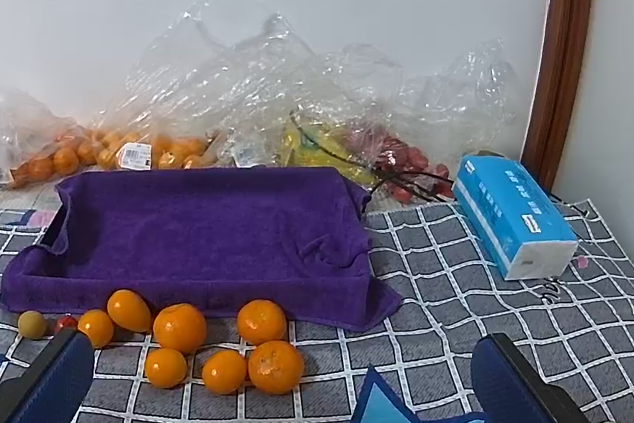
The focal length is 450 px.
1. If you widened the canvas to add room next to the blue tissue pack on the side away from the largest orange at (275, 367), which edge would you extend, left or right? Format: JSON
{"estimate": "right"}
2. Moving the blue tissue pack away from the photo's centre by pulling: which side is the puller on, left or right? Format: JSON
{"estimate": "right"}
3. If you crop this photo a little at a time from the bottom edge, which of the largest orange at (275, 367) or the blue tissue pack gets cut off first? Format: JSON
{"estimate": "the largest orange"}
